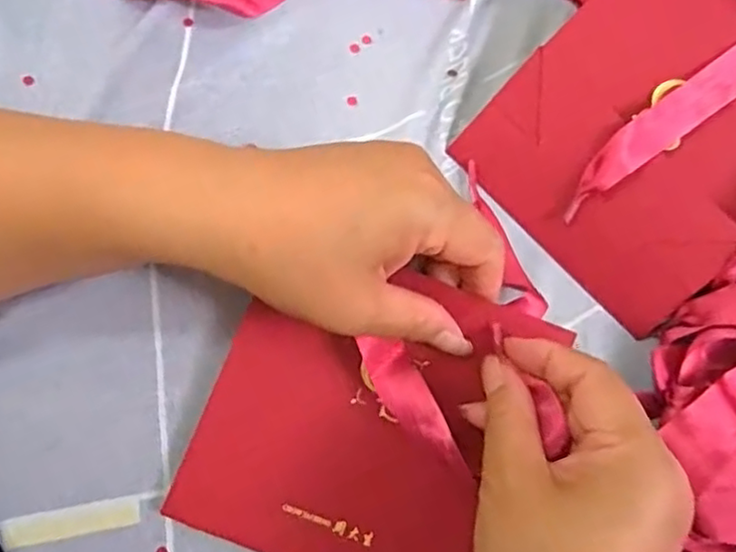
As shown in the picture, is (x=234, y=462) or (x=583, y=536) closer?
(x=583, y=536)

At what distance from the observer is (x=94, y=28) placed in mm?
351

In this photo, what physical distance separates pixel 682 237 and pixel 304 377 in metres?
0.19

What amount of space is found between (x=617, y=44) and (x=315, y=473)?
25.4 cm

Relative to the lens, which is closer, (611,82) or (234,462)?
(234,462)

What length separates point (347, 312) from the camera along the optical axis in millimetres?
242

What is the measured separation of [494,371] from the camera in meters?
0.26

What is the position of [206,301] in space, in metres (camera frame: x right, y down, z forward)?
(-0.077, 0.012, 0.314)

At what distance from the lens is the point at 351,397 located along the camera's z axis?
291mm

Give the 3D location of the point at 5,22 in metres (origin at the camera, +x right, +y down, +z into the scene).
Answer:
(-0.188, -0.132, 0.348)

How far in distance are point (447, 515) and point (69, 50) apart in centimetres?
29.9

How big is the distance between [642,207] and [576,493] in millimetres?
164

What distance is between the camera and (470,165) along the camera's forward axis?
0.34 metres

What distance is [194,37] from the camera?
14.21 inches

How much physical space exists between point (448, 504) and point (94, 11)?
0.31 metres

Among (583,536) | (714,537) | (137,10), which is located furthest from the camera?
(137,10)

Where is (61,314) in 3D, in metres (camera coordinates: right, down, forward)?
(-0.139, 0.018, 0.299)

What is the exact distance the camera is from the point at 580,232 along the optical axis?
1.087ft

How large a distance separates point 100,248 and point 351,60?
0.18 m

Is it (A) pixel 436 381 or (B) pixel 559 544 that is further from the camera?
(A) pixel 436 381

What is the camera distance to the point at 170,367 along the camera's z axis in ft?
1.00

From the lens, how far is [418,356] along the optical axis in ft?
0.95

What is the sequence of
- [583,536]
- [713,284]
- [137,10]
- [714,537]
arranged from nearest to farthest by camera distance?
[583,536] → [714,537] → [713,284] → [137,10]
